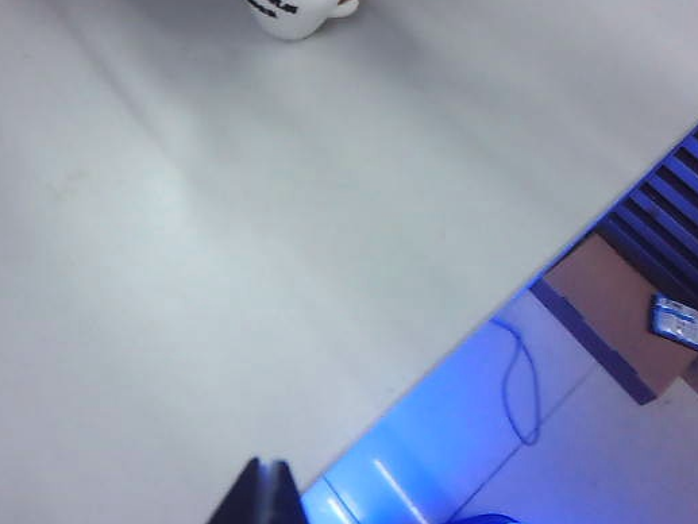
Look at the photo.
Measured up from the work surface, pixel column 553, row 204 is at 0 in.
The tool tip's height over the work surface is 5 in.
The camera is 9 in above the work surface.
